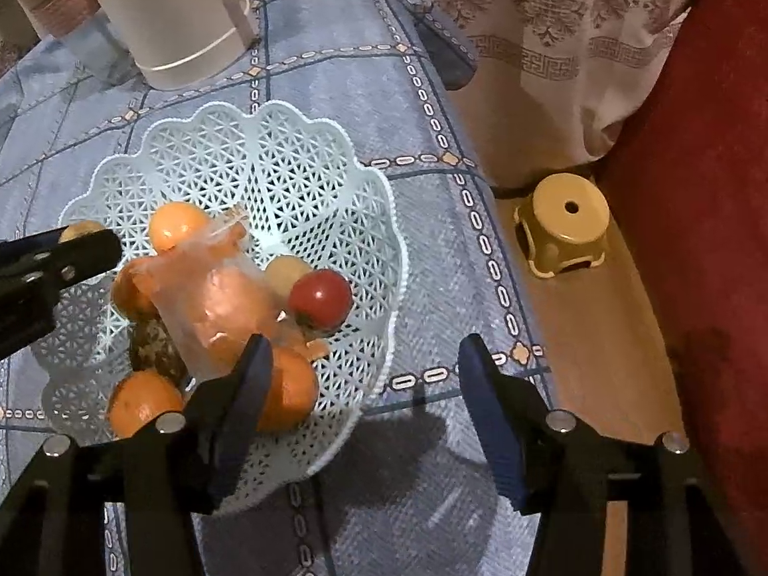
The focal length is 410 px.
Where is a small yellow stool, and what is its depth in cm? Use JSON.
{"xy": [563, 220], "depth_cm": 84.7}
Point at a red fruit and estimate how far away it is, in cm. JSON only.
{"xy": [320, 298], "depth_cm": 18.2}
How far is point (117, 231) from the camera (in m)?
0.23
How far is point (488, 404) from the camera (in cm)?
9.4
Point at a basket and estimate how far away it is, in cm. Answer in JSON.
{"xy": [308, 199], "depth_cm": 22.7}
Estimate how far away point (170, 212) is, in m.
0.22
